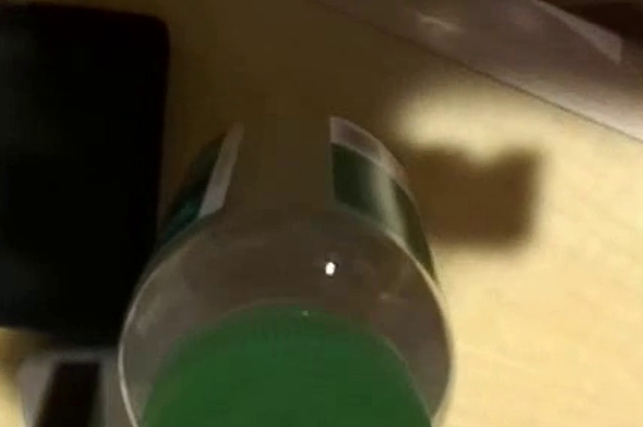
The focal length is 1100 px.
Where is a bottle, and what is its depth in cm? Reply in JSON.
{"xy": [283, 336], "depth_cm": 21.2}
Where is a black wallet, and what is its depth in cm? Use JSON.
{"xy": [32, 75], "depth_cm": 33.9}
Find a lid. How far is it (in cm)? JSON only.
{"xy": [283, 421], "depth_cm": 21.6}
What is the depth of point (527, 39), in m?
0.35
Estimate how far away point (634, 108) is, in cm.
35.0
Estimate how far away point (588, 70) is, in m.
0.35
